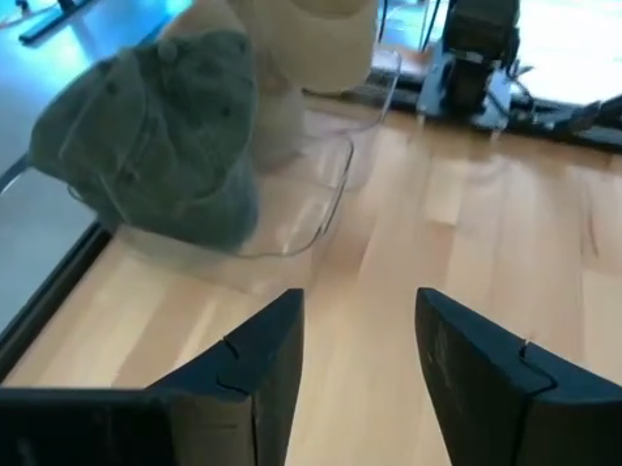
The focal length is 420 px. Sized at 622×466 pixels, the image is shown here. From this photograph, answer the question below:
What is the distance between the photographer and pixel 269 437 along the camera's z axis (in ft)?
0.202

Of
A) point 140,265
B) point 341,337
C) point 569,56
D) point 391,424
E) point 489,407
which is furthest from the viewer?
point 569,56

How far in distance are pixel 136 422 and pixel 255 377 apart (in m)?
0.028

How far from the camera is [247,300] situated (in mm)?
450

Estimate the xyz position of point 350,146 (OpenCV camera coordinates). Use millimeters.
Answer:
(56, -120, 589)

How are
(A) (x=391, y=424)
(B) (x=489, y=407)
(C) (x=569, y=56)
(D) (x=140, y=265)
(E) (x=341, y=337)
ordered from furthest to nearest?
(C) (x=569, y=56) > (D) (x=140, y=265) > (E) (x=341, y=337) > (A) (x=391, y=424) > (B) (x=489, y=407)

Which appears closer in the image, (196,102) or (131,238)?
(196,102)

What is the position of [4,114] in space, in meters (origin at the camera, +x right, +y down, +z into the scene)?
(-1.517, -0.589, 2.125)

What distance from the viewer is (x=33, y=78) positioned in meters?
2.312

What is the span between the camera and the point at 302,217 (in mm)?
514

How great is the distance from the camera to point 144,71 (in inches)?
13.67

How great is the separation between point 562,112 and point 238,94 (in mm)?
457

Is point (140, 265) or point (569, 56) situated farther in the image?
point (569, 56)

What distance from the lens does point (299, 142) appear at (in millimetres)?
581

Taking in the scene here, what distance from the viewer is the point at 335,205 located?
20.63 inches

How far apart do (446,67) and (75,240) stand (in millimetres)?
562

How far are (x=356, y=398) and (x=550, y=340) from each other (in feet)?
0.665

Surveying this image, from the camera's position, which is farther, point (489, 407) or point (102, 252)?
point (102, 252)

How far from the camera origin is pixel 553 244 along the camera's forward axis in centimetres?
47.7

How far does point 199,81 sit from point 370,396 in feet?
1.064

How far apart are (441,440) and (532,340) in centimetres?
13.9

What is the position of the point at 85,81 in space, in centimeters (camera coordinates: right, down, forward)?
(-18.5, -12.4, 35.1)

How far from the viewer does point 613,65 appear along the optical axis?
689 millimetres
